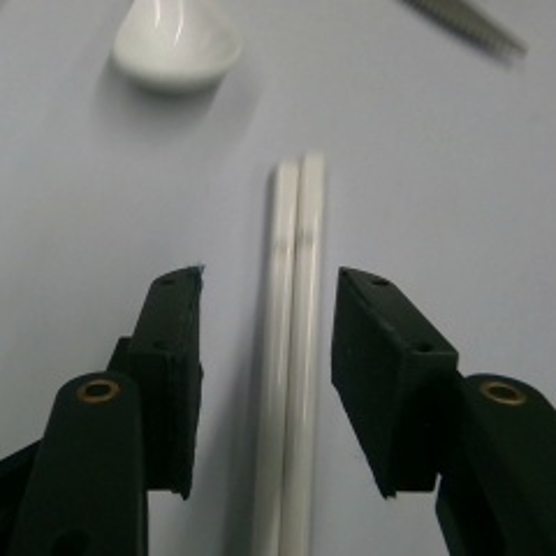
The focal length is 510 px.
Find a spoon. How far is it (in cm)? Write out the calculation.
Pixel: (179, 40)
Edge pixels: (114, 46), (239, 46)
Apparent span = 239 - 114 = 125 px
Physical span ≈ 4.4 cm
Distance from the camera = focal length · physical span / apparent span = 510 · 4.4 / 125 = 18.0 cm
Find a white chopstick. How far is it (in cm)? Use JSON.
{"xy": [288, 172], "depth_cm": 16.7}
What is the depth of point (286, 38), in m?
0.194
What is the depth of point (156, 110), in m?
0.177
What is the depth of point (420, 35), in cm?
19.7
